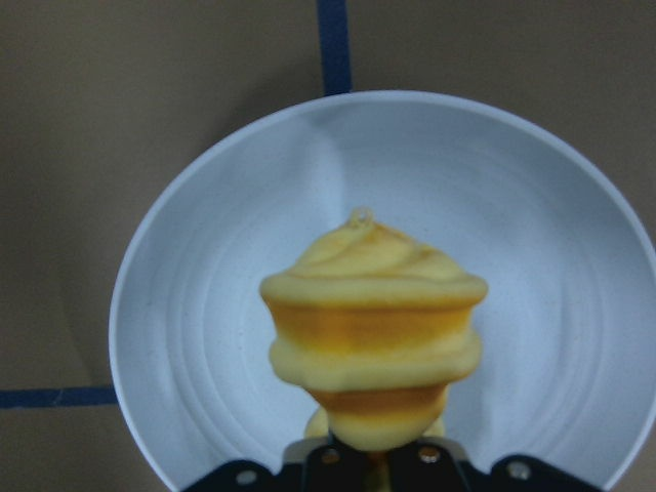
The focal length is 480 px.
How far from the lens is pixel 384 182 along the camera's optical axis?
17.5 centimetres

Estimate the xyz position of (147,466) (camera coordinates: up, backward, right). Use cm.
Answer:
(-10.6, -22.8, -8.8)

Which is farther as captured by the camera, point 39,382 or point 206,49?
point 39,382

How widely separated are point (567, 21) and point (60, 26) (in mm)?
174

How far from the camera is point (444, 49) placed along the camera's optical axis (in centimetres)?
16.2

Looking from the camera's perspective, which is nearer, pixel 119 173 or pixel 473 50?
pixel 473 50

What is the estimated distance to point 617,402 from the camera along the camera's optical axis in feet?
0.582

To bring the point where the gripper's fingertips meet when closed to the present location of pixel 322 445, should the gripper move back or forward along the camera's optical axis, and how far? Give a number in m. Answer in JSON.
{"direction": "back", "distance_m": 0.038}

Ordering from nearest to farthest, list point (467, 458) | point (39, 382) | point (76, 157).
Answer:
point (467, 458), point (76, 157), point (39, 382)

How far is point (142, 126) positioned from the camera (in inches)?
6.94

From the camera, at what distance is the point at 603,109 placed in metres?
0.165

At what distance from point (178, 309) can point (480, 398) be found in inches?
5.12

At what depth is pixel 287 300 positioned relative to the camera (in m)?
0.124

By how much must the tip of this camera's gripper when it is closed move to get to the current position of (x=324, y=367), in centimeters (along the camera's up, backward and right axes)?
(2.8, 4.2, -1.3)

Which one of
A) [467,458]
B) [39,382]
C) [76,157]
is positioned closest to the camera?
[467,458]

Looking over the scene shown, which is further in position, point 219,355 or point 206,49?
point 219,355

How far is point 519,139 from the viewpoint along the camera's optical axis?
148 mm

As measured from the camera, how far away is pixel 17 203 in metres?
0.189

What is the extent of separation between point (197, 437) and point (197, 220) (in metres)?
0.096

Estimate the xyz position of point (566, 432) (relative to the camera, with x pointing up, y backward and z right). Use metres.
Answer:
(-0.075, -0.191, 0.095)

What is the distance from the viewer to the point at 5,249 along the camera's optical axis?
0.642ft

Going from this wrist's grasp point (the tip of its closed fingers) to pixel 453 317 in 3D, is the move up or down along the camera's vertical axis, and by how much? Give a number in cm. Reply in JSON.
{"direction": "up", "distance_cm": 4.0}

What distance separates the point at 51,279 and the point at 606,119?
0.732 feet

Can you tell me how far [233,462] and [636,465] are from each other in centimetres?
19.5

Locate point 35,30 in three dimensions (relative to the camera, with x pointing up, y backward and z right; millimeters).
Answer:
(77, -168, -105)

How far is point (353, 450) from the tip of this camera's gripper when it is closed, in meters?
0.042

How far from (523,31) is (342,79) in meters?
0.062
